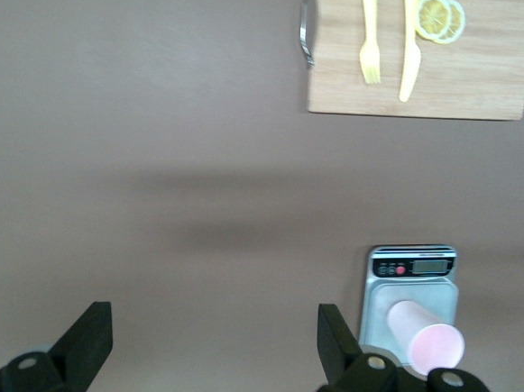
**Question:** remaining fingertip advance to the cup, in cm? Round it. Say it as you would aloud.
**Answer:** twenty-eight centimetres

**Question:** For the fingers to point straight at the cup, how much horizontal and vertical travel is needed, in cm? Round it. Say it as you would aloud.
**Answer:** twenty-six centimetres right and eighteen centimetres down

